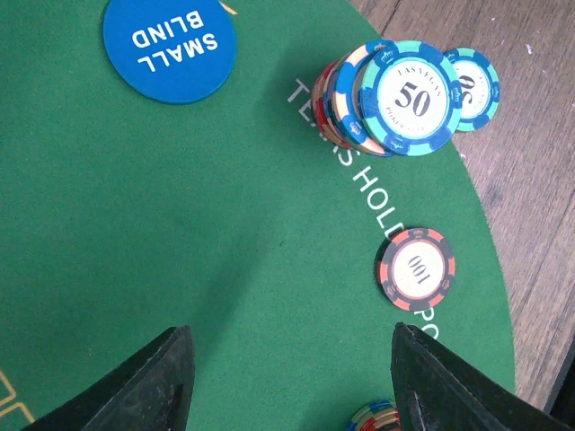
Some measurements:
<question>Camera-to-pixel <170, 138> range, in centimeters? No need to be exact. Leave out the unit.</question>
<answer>14</answer>
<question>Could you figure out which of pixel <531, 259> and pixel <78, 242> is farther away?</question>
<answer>pixel <531, 259></answer>
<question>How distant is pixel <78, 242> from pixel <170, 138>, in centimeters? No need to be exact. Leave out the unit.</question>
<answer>5</answer>
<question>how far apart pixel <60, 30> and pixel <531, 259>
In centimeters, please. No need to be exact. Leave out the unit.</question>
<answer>24</answer>
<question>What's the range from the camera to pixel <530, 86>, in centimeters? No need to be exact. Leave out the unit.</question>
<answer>18</answer>
